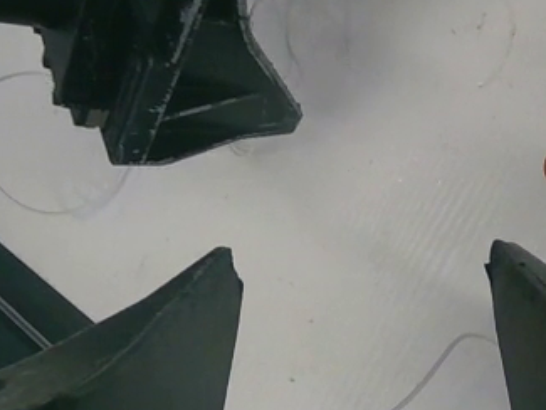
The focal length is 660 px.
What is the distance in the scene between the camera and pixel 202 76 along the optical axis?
23.8 cm

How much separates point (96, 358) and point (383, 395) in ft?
0.730

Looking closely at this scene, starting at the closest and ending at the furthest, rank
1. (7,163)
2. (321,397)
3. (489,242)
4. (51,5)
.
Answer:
(51,5) → (489,242) → (321,397) → (7,163)

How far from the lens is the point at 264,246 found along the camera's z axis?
1.113 feet

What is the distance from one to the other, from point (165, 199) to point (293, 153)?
85mm

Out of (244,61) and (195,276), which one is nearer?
(195,276)

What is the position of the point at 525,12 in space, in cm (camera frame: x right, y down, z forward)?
(11.5, -8.9, 28.5)

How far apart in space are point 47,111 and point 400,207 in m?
0.262

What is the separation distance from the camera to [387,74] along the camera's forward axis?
12.55 inches

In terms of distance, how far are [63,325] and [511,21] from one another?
30.2 centimetres

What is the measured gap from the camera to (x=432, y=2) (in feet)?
1.024

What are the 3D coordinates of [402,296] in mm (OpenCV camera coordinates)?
(59, 41, 293)

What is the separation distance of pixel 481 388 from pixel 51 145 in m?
0.311

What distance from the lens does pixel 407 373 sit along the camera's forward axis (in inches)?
11.23

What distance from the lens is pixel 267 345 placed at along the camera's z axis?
0.327 meters

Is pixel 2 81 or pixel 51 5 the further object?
pixel 2 81

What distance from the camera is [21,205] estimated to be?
44.8cm

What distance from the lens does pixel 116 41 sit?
0.219 metres

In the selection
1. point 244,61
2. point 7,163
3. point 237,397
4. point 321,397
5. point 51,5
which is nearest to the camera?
point 51,5

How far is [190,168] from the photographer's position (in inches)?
14.82

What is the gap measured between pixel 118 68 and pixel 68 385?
0.164m

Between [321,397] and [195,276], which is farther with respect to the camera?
[321,397]

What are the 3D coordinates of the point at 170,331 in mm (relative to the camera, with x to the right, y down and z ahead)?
(-15, 19, 101)
